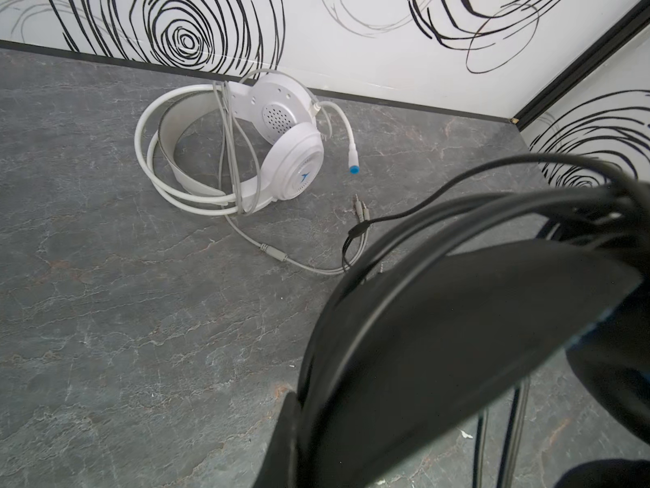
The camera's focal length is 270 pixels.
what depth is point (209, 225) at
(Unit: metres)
approx. 0.329 metres
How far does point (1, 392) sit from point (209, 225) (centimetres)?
approx. 22.5 centimetres
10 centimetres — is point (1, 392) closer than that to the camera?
no
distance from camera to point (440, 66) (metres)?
approx. 0.551 metres
